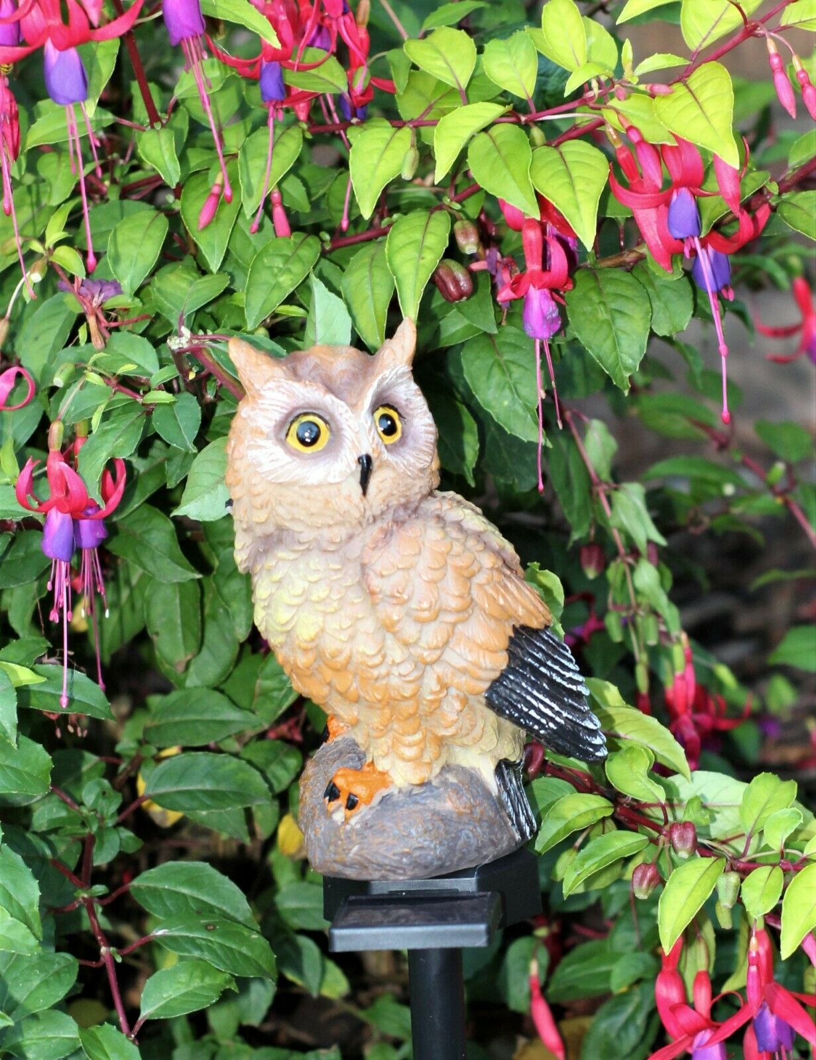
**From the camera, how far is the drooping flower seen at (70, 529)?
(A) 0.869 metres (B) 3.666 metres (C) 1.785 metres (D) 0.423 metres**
(D)

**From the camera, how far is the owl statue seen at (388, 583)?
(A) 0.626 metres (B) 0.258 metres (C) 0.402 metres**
(C)

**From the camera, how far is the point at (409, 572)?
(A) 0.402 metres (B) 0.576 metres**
(A)

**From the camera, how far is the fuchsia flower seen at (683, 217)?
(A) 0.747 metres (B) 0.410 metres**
(B)

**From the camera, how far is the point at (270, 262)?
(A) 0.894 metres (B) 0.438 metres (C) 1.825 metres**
(B)

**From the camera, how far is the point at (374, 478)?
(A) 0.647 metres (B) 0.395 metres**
(B)

